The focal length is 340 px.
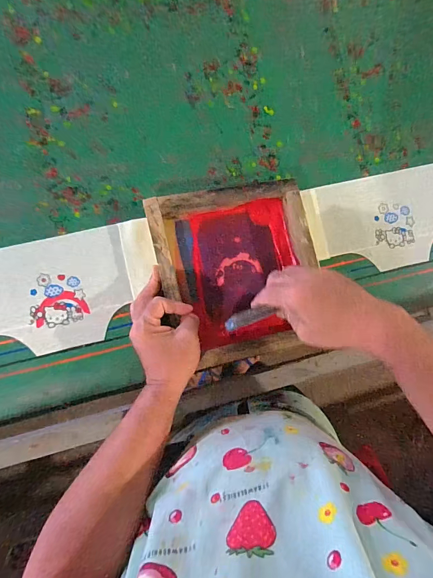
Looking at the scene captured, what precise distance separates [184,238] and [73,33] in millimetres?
366

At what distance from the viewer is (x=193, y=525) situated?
1.019 feet

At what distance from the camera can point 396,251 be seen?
56.6 cm

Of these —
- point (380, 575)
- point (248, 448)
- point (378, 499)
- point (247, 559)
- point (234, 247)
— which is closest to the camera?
point (380, 575)

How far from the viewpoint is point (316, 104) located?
0.58 m

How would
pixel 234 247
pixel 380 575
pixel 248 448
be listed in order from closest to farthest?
pixel 380 575, pixel 248 448, pixel 234 247

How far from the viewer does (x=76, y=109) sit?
1.822 feet

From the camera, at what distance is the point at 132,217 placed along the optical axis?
1.789 ft

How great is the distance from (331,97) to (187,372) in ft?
1.72

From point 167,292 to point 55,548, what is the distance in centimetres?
30.5

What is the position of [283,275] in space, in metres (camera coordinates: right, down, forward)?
(0.085, -0.016, 0.418)

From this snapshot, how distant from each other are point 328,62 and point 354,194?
0.779ft

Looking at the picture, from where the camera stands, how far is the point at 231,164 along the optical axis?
1.848 ft

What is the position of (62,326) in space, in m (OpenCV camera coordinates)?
(-0.222, 0.056, 0.512)

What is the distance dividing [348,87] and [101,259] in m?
0.51

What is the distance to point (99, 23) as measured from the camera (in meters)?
0.57

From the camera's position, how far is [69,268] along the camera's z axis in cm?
52.6

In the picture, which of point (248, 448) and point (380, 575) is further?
point (248, 448)

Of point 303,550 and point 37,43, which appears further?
point 37,43

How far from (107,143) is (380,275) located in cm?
49.2

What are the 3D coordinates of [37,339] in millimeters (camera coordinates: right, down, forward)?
(-255, 75, 508)

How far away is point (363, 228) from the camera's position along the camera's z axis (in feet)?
1.86

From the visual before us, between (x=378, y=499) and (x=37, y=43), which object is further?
(x=37, y=43)
